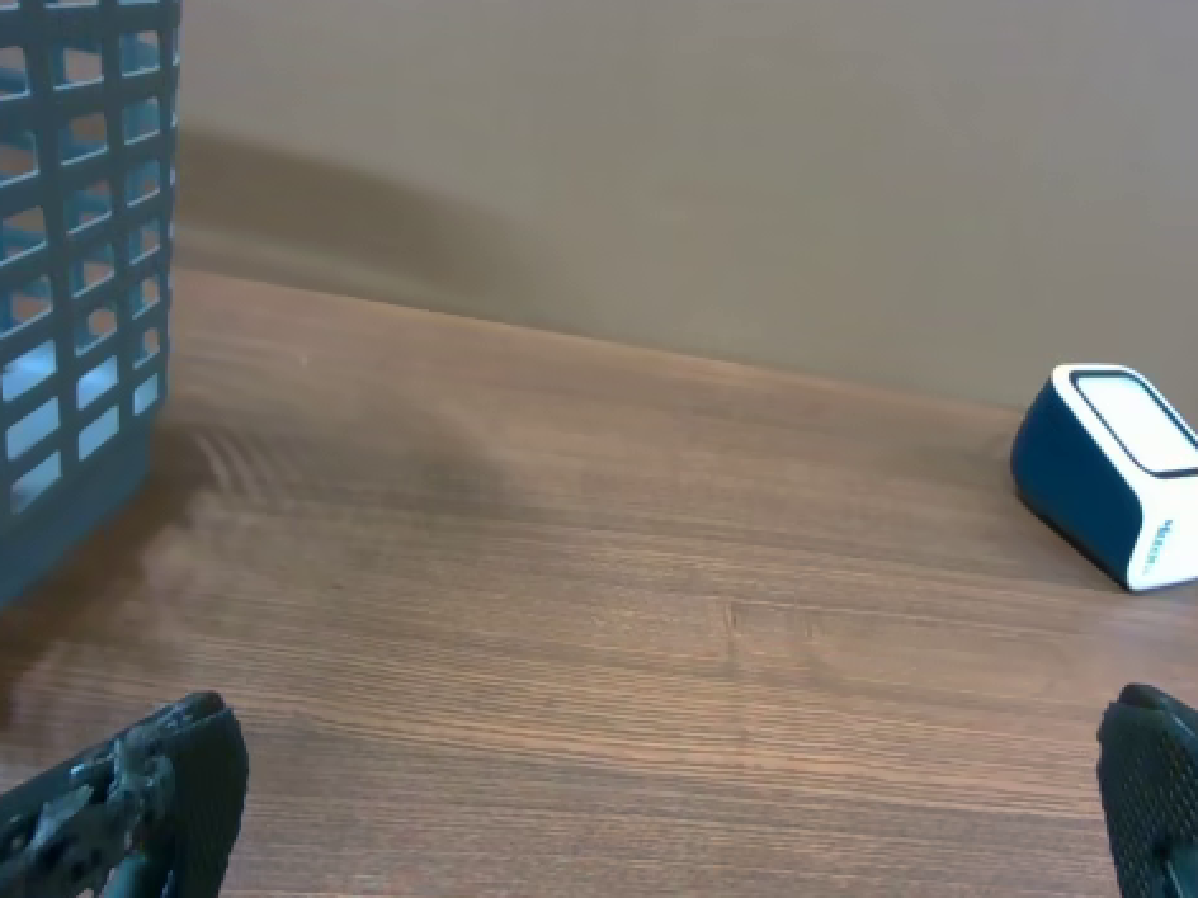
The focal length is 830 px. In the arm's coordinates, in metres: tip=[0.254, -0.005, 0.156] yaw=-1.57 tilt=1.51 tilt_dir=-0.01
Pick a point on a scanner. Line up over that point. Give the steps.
Scanner: at (1125, 475)
Going straight down, the gripper lands: below the image
Offset right in the image ≈ 0.275 m
Offset up in the image ≈ 0.317 m
Image right, in the arm's axes = (cos(yaw), sin(yaw)) = (cos(-1.57), sin(-1.57)) = (0.001, -1.000)
Image up, in the arm's axes = (-sin(yaw), cos(yaw)) = (1.000, 0.001)
Move = offset right * image right + offset up * image up = 0.275 * (0.001, -1.000) + 0.317 * (1.000, 0.001) = (0.317, -0.275) m
Goal = tip + move = (0.254, -0.005) + (0.317, -0.275) = (0.571, -0.280) m
Distance to move = sqrt(0.317^2 + (-0.275)^2) = 0.420 m
Already lined up (within 0.02 m)? 0.420 >= 0.02, so no
